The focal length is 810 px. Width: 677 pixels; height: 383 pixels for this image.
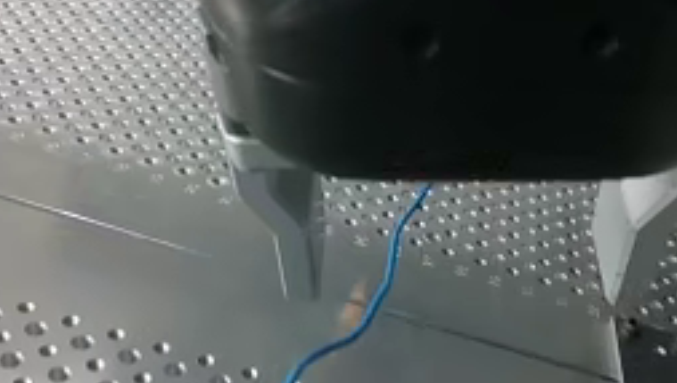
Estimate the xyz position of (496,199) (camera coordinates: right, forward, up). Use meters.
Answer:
(0.105, 0.537, -0.005)

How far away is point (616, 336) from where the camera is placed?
1.416 feet

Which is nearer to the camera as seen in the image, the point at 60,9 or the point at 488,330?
the point at 488,330

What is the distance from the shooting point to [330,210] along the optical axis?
1.578 ft

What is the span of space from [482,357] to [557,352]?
46 millimetres

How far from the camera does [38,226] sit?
410 millimetres

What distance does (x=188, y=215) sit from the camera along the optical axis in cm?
44.5

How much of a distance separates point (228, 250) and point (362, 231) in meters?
0.08

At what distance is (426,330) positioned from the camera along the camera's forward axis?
0.41m

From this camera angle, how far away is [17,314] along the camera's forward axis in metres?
0.36

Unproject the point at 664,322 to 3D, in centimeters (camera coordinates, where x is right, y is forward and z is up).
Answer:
(19.1, 46.0, -7.6)

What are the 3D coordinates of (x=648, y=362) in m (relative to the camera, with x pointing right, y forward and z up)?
(0.165, 0.418, -0.091)

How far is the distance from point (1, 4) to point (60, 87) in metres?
0.12

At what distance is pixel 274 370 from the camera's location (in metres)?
0.36

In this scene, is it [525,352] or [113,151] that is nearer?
[525,352]

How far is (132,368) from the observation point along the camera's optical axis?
345 mm

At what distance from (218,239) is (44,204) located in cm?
8.7

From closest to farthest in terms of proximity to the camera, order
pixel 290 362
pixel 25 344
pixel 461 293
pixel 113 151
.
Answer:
pixel 25 344 → pixel 290 362 → pixel 461 293 → pixel 113 151

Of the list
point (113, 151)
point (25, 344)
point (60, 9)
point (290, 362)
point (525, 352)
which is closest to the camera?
point (25, 344)

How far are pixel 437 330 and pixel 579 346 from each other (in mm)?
80

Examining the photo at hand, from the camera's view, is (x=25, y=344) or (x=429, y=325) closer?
(x=25, y=344)

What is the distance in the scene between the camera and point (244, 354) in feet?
1.20

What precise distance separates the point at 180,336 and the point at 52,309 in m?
0.06
